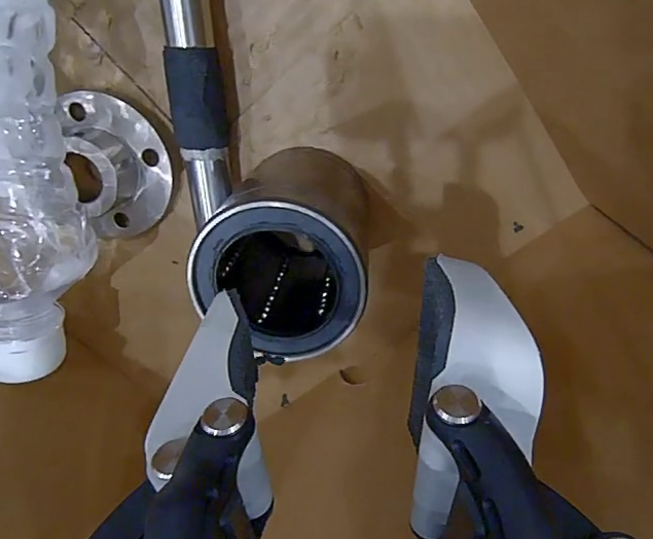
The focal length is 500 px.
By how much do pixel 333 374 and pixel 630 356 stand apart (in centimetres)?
14.3

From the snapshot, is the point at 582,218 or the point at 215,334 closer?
the point at 215,334

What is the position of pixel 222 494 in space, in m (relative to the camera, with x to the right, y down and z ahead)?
(-0.017, 0.035, 0.076)

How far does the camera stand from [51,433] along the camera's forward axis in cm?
20.1

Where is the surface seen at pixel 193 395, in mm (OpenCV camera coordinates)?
(-26, 25, 95)

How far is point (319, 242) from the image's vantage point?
0.448 ft

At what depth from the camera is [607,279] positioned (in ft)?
0.508

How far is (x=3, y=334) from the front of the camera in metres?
0.183

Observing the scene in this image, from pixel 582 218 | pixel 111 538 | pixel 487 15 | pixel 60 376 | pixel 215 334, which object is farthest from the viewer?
pixel 60 376

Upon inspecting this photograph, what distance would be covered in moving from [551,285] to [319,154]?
99mm

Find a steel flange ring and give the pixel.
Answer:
(109, 164)

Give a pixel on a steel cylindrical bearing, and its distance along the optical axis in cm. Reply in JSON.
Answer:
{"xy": [289, 251], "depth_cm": 16.3}

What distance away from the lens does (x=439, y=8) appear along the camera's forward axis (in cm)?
17.0

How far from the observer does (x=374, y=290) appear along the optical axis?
22.0cm

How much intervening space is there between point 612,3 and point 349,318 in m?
0.099

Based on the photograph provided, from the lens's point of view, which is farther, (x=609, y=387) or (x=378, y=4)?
(x=378, y=4)

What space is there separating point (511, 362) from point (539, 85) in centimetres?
10.7

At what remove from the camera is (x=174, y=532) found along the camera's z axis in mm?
68

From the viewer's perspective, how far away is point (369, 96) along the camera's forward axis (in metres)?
0.185
